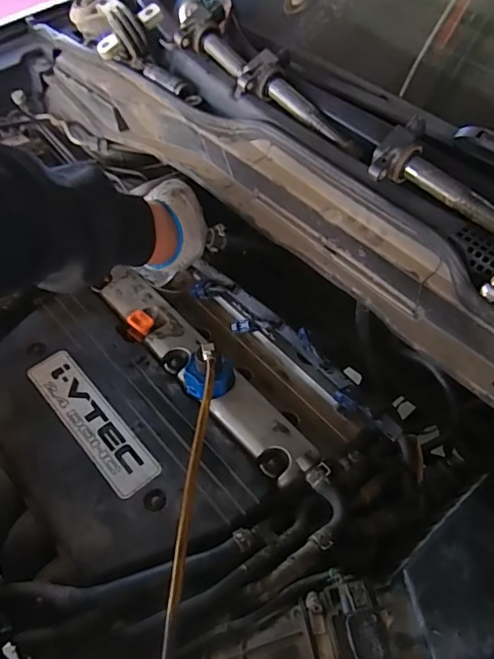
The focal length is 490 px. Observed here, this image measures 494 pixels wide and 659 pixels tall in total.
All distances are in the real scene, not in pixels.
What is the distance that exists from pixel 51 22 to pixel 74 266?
0.669 metres

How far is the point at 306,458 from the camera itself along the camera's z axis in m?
0.541

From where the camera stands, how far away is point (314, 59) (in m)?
0.697

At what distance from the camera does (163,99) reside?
0.674 m

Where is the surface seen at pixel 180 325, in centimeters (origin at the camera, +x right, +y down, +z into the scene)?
(-8.6, 0.1, 67.7)

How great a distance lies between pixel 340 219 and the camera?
0.526 m

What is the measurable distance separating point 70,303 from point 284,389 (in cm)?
31.6

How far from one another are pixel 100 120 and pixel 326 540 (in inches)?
26.89

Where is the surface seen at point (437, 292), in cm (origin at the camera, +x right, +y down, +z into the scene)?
(18.4, -3.2, 45.2)

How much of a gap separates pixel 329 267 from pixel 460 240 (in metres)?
0.155

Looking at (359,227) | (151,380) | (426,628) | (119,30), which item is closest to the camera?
(426,628)

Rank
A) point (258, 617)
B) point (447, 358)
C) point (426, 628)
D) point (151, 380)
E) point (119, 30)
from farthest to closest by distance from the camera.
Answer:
1. point (119, 30)
2. point (151, 380)
3. point (447, 358)
4. point (258, 617)
5. point (426, 628)

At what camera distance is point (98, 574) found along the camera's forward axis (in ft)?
1.562

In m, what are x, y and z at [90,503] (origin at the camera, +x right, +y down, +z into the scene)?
(-0.163, 0.190, 0.521)

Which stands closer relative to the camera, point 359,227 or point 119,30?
point 359,227

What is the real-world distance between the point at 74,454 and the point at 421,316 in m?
0.412

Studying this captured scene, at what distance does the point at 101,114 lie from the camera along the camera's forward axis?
0.783 meters

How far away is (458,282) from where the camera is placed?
429 millimetres

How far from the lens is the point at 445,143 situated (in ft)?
1.701

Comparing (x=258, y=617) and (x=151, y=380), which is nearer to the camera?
(x=258, y=617)

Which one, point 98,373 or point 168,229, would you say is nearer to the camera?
point 168,229

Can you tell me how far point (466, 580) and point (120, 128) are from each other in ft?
2.429

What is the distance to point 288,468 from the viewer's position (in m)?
0.533
